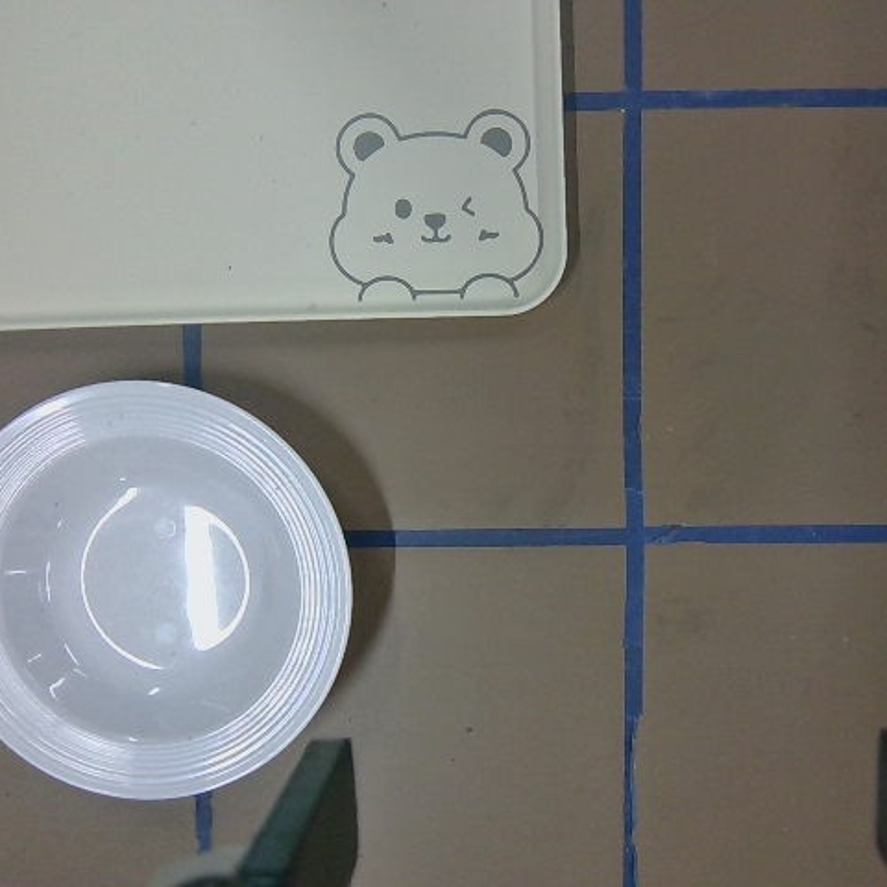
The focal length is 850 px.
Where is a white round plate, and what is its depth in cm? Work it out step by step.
Pixel: (150, 568)
Edges: (152, 383), (152, 797)
Span in pixels = 797 − 383 = 414 px
Actual span ≈ 22.5 cm
Depth = focal length × actual span ÷ span in pixels = 850 × 22.5 ÷ 414 = 46.2 cm
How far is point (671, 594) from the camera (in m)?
0.481
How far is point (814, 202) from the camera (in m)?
0.469
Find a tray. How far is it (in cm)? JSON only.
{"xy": [176, 161], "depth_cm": 46.7}
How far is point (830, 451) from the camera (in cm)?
47.6
